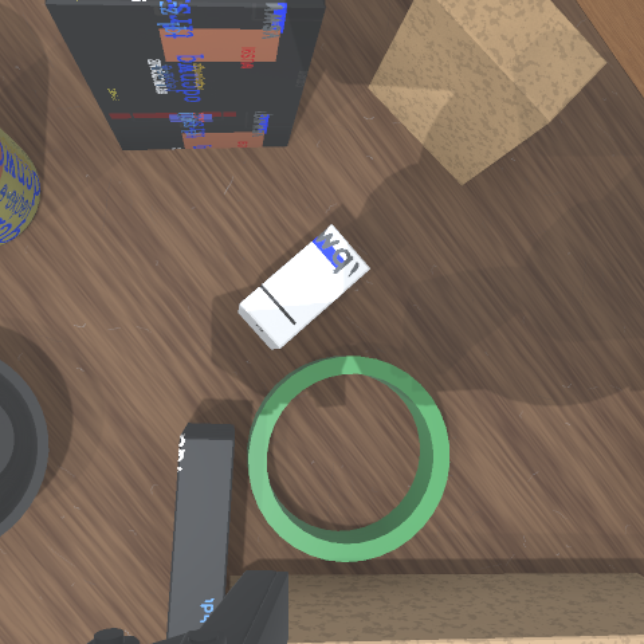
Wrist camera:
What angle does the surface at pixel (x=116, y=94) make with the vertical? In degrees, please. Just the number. 0
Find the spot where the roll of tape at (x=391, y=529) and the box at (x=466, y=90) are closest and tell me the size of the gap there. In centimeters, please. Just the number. 9.9
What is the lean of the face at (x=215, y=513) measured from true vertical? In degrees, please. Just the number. 90
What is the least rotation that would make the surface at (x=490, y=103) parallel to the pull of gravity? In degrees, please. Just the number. 0
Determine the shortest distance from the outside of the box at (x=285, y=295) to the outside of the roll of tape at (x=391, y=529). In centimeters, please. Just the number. 1.4
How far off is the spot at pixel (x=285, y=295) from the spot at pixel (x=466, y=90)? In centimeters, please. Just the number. 11.0
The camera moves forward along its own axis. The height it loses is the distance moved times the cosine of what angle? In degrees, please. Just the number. 8
